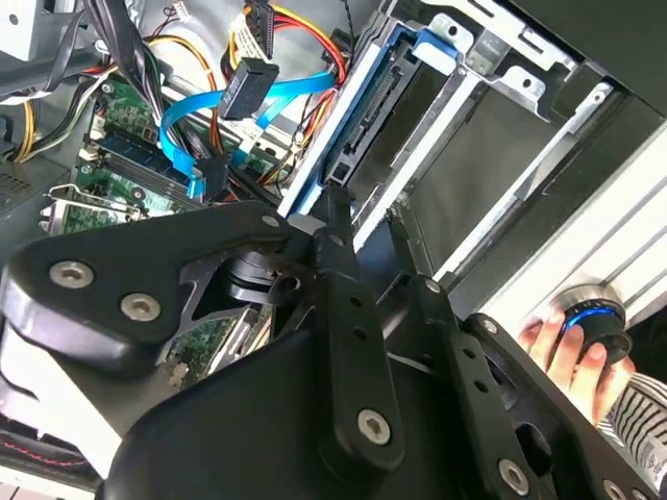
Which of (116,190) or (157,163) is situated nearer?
(157,163)

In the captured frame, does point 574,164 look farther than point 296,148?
No

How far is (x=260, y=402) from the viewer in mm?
65

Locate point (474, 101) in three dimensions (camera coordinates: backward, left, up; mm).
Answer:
(-308, -107, 110)

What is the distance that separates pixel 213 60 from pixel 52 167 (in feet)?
0.531

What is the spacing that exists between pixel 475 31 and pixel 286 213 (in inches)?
4.37

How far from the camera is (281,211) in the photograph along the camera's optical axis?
8.01 inches

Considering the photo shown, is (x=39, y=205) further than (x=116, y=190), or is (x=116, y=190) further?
(x=116, y=190)

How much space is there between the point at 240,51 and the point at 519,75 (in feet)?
0.371

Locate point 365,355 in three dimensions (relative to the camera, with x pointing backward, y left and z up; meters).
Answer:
(-0.077, -0.006, -0.020)

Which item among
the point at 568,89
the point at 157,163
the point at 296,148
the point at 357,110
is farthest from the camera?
the point at 157,163

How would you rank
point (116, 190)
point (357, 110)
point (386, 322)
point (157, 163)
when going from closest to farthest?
1. point (386, 322)
2. point (357, 110)
3. point (157, 163)
4. point (116, 190)

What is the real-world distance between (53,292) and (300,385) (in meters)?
0.042

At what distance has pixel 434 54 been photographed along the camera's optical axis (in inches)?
5.94

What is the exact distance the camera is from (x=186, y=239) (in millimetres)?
88

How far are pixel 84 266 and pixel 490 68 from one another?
0.159 metres

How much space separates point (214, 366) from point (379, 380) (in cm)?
30.7

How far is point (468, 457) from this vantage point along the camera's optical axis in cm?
6.8

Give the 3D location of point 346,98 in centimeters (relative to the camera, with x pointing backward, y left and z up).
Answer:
(-17.6, -0.6, 6.4)

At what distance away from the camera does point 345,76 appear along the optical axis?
0.731ft

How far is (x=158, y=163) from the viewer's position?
0.311 m

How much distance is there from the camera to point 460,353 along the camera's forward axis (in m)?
0.091

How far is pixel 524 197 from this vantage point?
17.2 cm
